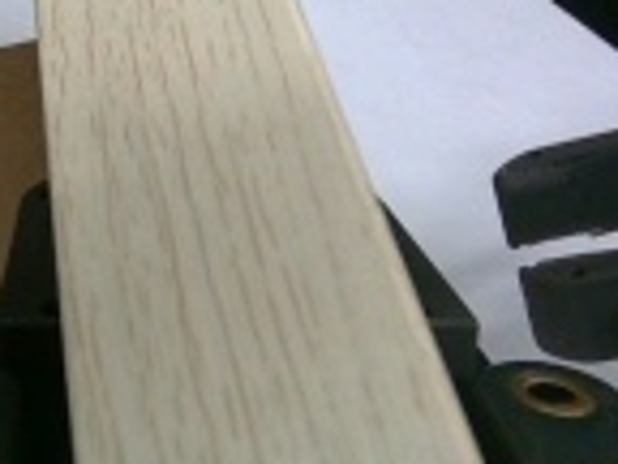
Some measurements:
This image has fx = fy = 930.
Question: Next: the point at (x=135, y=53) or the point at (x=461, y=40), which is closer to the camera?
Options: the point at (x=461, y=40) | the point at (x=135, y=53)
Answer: the point at (x=135, y=53)

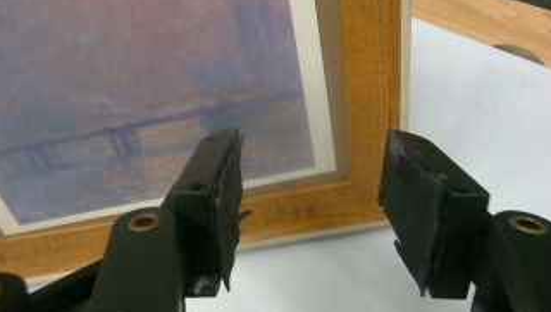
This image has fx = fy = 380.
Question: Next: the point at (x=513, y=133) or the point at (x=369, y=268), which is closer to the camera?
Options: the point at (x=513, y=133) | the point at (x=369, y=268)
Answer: the point at (x=369, y=268)

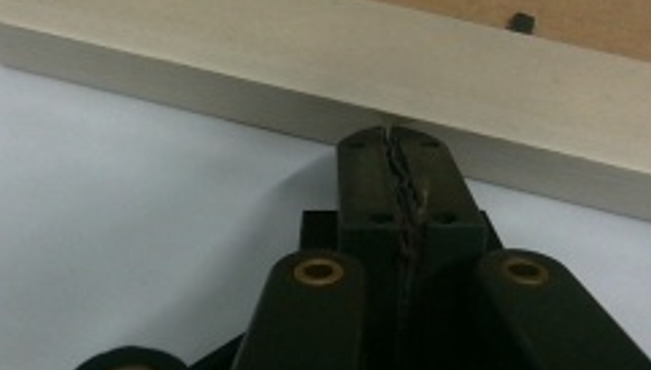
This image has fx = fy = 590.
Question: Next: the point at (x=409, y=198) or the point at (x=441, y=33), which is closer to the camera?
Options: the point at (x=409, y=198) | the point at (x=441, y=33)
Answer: the point at (x=409, y=198)

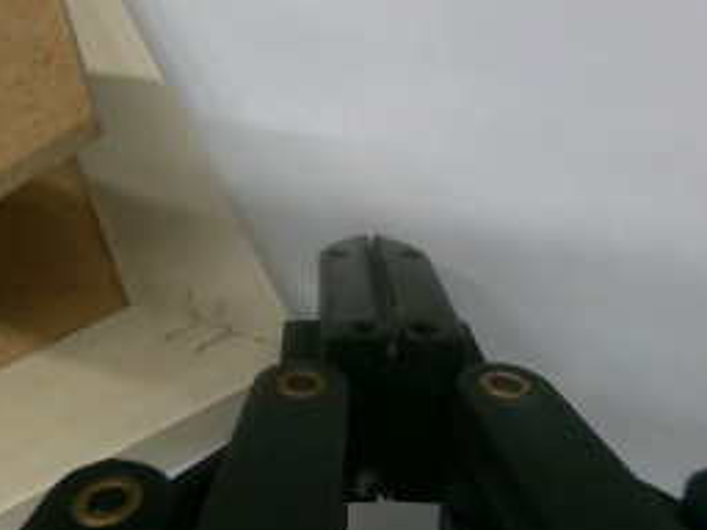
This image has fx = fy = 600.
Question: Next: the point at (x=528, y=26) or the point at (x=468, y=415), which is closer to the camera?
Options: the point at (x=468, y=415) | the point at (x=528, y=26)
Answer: the point at (x=468, y=415)

